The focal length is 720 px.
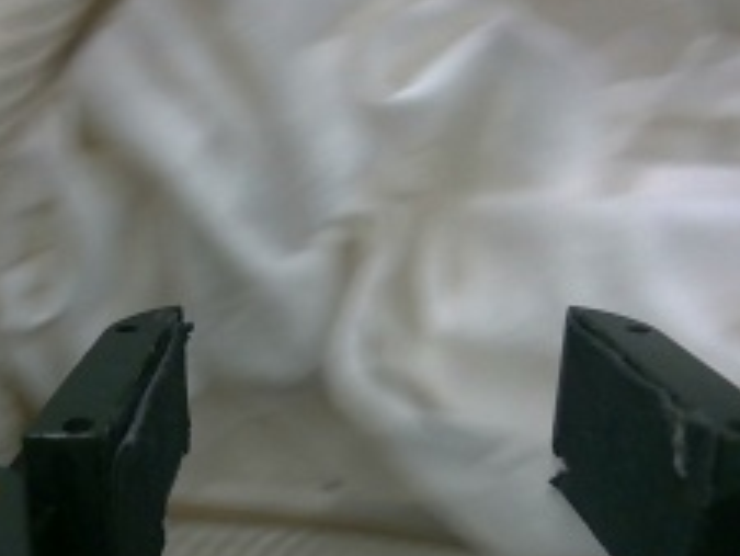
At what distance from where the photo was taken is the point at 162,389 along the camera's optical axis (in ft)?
0.27

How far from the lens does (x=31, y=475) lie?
0.212 feet

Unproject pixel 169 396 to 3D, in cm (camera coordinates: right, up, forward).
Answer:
(-2.5, -1.5, 8.6)

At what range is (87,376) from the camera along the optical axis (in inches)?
3.06

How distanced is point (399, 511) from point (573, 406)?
9.6 centimetres

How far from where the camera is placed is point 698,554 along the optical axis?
0.247ft

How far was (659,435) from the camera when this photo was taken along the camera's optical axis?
0.08 meters

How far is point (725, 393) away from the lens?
0.268 feet

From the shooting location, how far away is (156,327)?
3.61 inches

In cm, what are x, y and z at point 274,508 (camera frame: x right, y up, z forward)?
(-2.5, -6.0, 18.2)

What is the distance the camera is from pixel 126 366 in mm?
80
